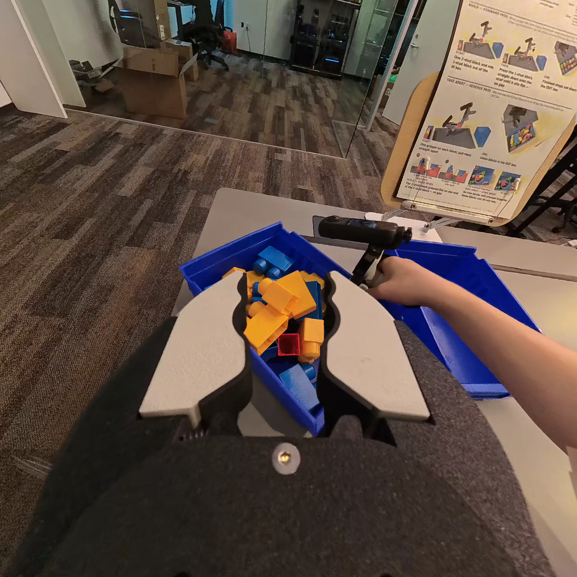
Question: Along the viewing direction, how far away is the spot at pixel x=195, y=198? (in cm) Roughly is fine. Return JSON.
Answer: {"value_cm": 184}

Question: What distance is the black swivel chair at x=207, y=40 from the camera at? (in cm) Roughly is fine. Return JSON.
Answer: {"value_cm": 418}

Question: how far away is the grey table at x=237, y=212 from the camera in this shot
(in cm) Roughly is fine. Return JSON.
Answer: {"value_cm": 63}

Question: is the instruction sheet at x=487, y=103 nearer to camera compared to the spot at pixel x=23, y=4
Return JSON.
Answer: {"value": true}

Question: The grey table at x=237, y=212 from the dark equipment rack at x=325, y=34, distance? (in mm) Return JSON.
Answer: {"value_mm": 6492}

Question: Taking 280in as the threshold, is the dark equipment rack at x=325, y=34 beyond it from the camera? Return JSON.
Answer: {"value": false}

